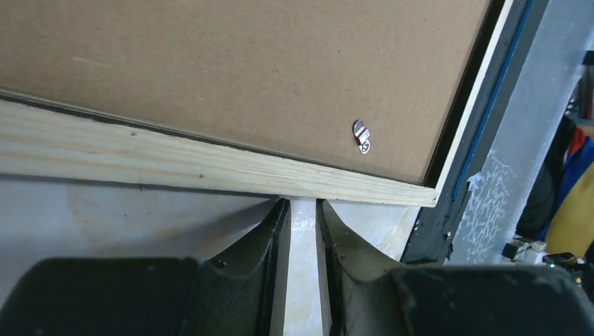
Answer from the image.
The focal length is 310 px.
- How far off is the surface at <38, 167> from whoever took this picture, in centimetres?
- 6.7 centimetres
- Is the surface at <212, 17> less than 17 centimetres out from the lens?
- yep
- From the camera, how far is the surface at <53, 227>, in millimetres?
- 90 millimetres
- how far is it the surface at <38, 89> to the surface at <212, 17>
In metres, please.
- 0.049 metres
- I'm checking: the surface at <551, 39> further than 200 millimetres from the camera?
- yep
